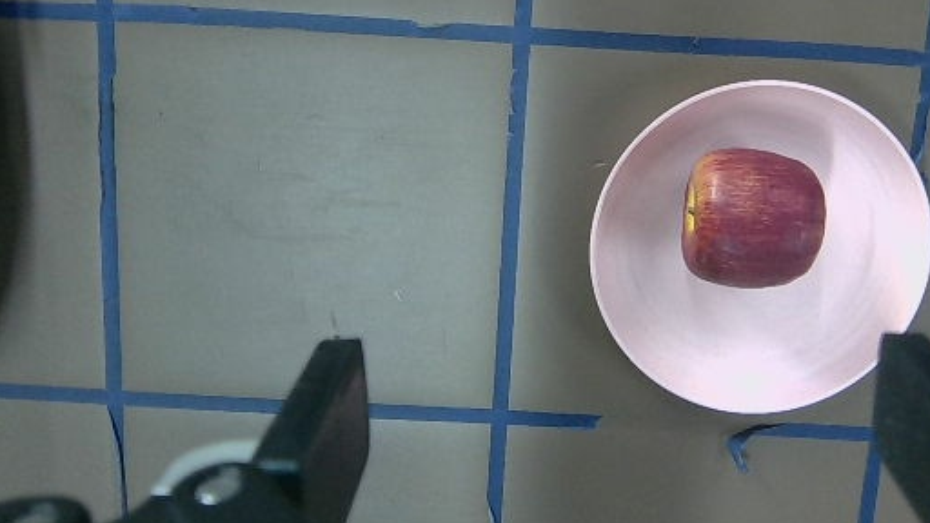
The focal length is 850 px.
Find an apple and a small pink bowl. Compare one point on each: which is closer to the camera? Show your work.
Apple: pixel (754, 202), depth ~ 42.7 cm
Small pink bowl: pixel (743, 351), depth ~ 51.3 cm
Compare the depths: 42.7 < 51.3
Closer: apple
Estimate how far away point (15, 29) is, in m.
0.48
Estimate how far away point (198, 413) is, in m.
0.52
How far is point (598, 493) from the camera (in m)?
0.54
